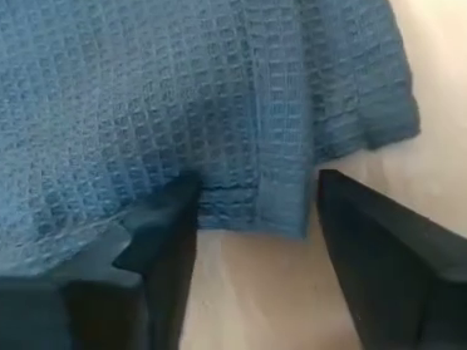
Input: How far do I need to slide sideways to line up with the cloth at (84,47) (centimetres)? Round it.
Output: left by 5 cm
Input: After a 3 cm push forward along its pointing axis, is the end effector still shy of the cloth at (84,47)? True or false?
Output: false
